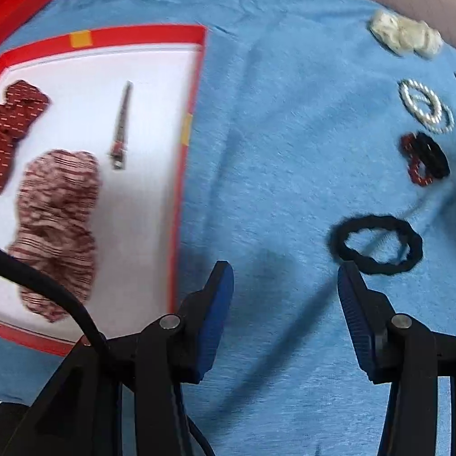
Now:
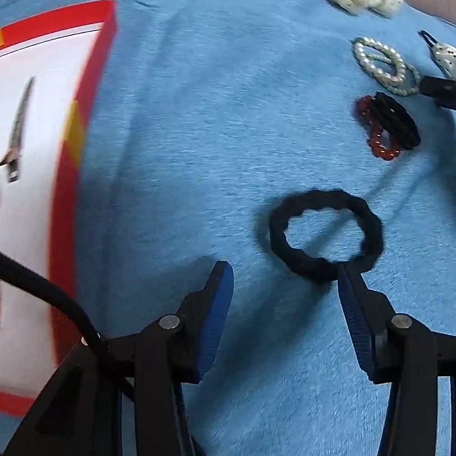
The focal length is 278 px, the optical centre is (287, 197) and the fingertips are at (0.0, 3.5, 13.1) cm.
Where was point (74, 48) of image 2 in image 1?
[169, 63]
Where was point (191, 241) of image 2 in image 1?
[276, 235]
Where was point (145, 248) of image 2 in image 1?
[241, 238]
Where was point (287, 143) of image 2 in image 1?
[348, 167]
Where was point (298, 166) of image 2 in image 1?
[357, 185]
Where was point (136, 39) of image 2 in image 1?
[223, 65]
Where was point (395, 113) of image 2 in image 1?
[431, 150]
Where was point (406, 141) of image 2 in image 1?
[437, 172]
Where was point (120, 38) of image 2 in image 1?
[208, 61]
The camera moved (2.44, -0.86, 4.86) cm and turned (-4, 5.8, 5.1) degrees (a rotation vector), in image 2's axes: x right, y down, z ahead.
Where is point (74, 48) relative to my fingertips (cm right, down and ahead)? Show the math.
Match in image 1: (169, 63)
Lens distortion: too large to triangulate
Depth by eye ≈ 14.2 cm
Right of the camera ≈ -16.3 cm
Down from the camera ≈ -11.4 cm
Offset = (right, down, depth) - fingertips = (-16.3, -11.4, 14.2) - (0.0, 3.5, 13.1) = (-16.3, -14.9, 1.1) cm
If I closed now, would that point be between the fingertips? no
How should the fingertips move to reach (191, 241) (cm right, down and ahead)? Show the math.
Match in image 1: (276, 235)
Lens distortion: too large to triangulate
Depth by eye ≈ 13.0 cm
Right of the camera ≈ -4.7 cm
Down from the camera ≈ 2.2 cm
Offset = (right, down, depth) - fingertips = (-4.7, 2.2, 13.0) - (0.0, 3.5, 13.1) = (-4.7, -1.3, -0.1) cm
If I closed now, would that point be between the fingertips? maybe
